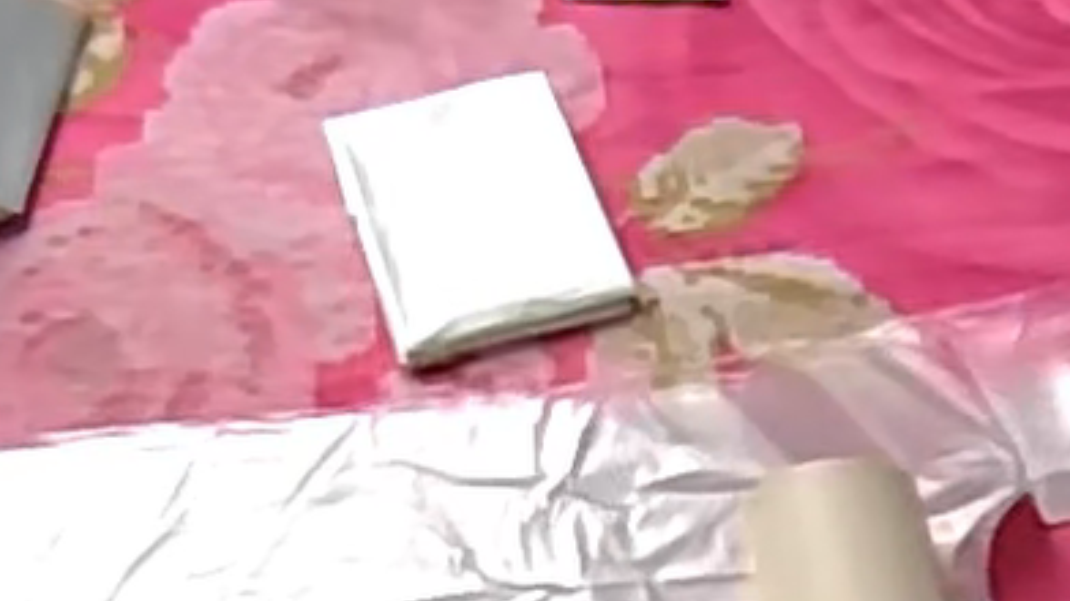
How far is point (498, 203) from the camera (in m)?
0.49
